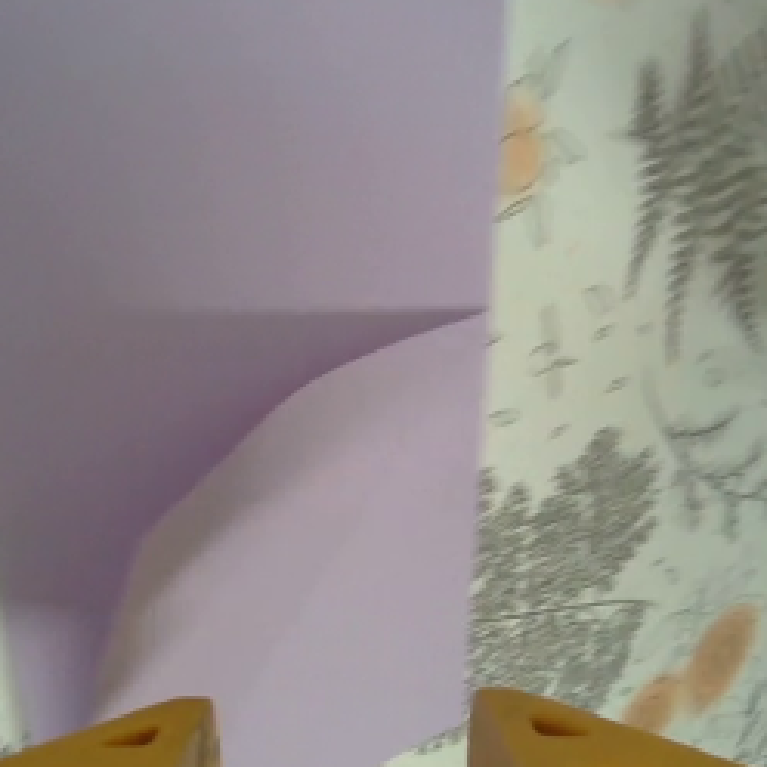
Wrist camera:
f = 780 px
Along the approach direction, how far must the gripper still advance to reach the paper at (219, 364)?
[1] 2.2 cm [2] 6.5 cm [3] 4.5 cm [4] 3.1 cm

3

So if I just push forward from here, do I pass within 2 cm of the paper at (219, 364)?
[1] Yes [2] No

2

